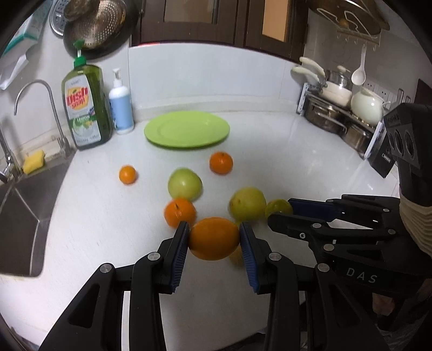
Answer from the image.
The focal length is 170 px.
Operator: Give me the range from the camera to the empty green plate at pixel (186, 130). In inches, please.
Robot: 16.6 in
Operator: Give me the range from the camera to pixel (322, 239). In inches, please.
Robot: 3.4 in
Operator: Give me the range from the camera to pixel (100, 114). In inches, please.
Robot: 12.5 in
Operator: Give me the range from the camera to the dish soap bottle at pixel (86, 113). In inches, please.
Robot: 11.2 in
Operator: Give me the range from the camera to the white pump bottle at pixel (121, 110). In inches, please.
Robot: 14.0 in
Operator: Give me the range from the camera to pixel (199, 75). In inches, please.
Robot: 18.1 in
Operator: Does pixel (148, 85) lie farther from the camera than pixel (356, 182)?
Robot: yes
